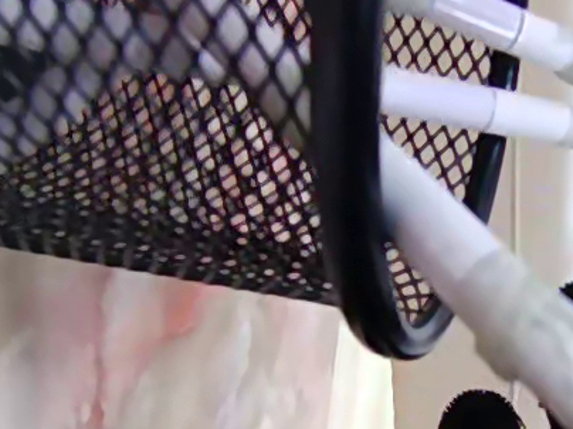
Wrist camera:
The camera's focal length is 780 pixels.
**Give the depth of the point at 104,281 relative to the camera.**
214mm

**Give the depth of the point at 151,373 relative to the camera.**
239mm

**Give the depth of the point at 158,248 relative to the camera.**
111mm

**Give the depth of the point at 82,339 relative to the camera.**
209mm

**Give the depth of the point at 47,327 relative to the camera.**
196mm

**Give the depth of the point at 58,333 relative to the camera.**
200mm

